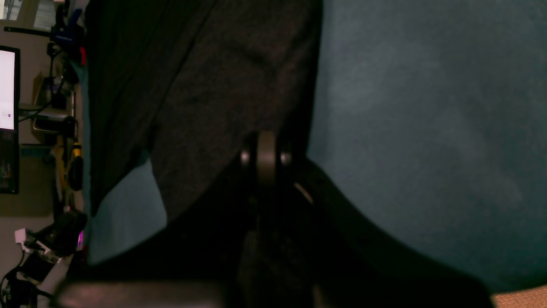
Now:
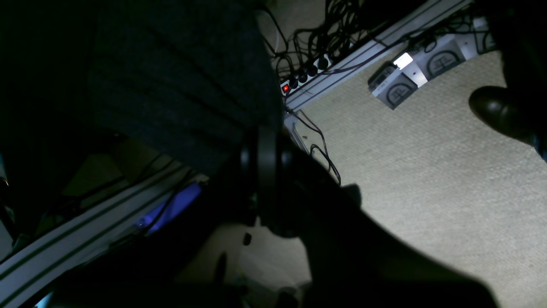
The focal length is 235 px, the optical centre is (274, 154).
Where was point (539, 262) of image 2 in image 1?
out of view
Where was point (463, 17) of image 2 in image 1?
out of view
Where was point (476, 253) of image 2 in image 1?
out of view
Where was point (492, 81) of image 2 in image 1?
out of view
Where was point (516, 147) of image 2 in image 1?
out of view
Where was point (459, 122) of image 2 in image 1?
out of view
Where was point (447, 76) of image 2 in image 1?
out of view
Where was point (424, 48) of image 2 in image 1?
out of view
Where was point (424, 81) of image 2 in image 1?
out of view
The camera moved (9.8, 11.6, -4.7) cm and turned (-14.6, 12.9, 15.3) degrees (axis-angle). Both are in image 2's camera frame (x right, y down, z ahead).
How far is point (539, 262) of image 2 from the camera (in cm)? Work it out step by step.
Match in image 1: out of view, so can't triangulate
Estimated depth ≈ 75.0 cm
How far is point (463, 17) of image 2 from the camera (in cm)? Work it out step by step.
Match in image 1: out of view, so can't triangulate
Estimated depth ≈ 56.1 cm
